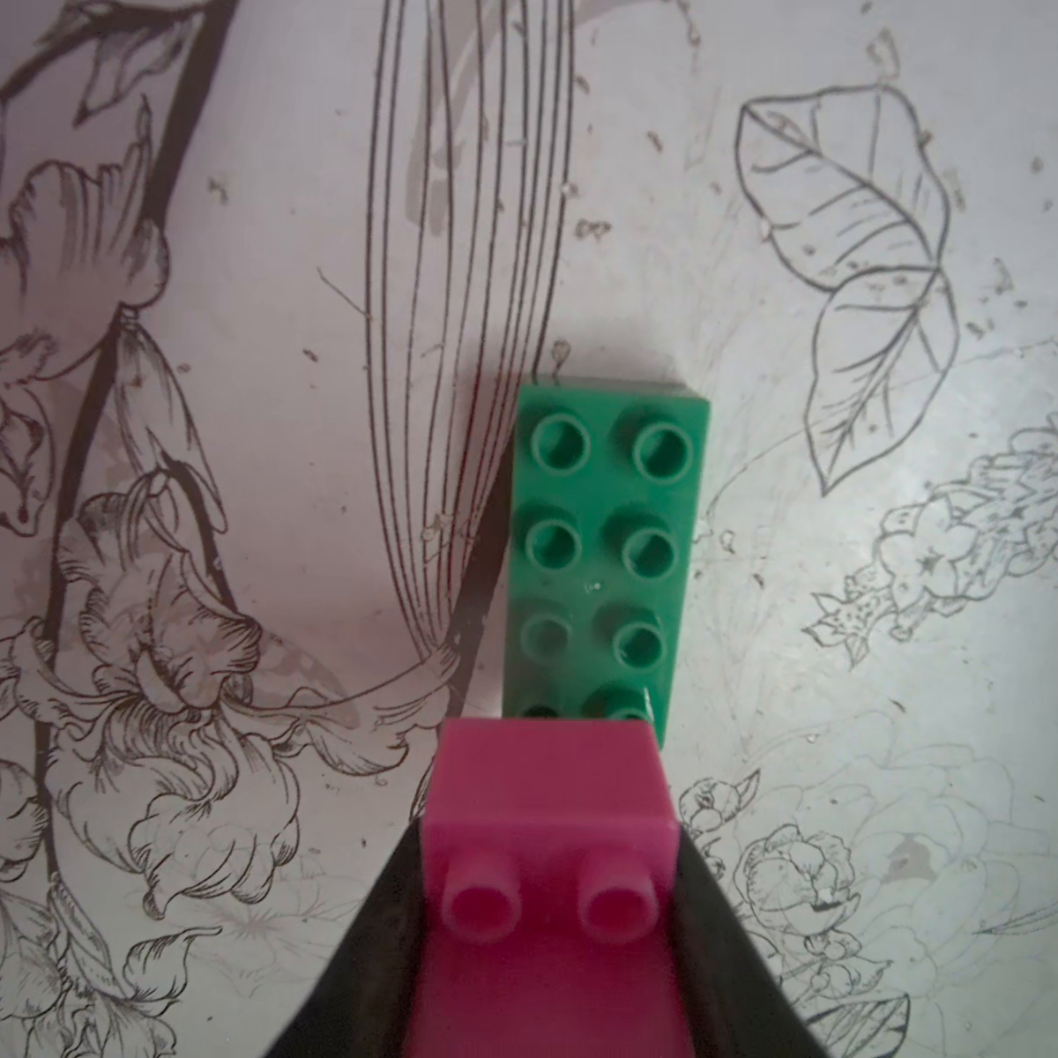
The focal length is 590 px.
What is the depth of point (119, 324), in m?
0.116
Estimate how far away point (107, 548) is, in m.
0.130
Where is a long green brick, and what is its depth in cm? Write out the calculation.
Pixel: (599, 560)
Edges: (510, 543), (688, 567)
Span in pixels = sqrt((688 - 510)^2 + (567 - 543)^2) = 180 px
Real span: about 3.0 cm
Depth = focal length * real span / span in pixels = 590 * 3.0 / 180 = 9.8 cm
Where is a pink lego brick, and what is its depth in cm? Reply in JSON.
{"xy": [547, 795], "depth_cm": 7.5}
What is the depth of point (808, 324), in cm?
10.9
